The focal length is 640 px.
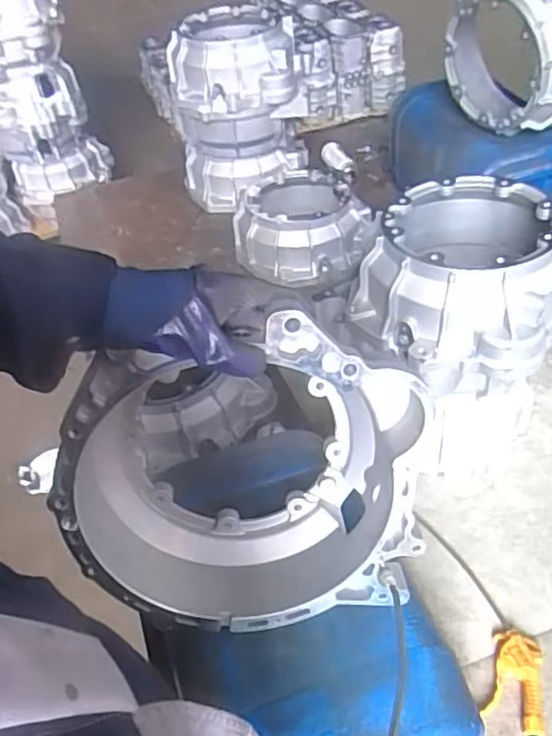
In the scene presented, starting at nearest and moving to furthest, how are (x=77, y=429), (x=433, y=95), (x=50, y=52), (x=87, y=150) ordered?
(x=77, y=429) < (x=433, y=95) < (x=50, y=52) < (x=87, y=150)

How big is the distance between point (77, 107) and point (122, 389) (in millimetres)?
1971

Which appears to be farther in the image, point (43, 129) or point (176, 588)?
point (43, 129)

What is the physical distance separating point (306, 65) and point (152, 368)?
135.7 cm

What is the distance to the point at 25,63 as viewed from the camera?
2.10 m

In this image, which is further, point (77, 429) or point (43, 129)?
point (43, 129)

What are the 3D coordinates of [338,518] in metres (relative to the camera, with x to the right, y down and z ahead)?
(0.070, 0.169, 0.699)

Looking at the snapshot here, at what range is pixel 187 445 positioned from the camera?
3.639ft

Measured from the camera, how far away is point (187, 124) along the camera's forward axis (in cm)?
167.8

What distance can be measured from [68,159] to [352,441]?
6.442ft

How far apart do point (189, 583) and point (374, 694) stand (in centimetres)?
22.3

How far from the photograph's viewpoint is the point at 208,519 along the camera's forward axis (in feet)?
2.35

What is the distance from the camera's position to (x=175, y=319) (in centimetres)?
46.9

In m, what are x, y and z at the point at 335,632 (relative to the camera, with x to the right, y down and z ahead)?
(0.063, 0.278, 0.638)

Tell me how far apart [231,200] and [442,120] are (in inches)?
21.48

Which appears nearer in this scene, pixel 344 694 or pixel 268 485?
pixel 344 694

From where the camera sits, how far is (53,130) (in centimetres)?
222.4

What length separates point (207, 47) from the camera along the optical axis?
1.53m

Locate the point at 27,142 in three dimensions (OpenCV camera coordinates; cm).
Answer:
(-78.8, -69.9, 223.7)

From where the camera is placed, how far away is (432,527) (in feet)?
3.20

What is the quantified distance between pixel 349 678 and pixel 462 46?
48.14 inches

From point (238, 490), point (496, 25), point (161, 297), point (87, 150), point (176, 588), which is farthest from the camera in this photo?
point (87, 150)

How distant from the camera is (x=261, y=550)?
71.0 cm
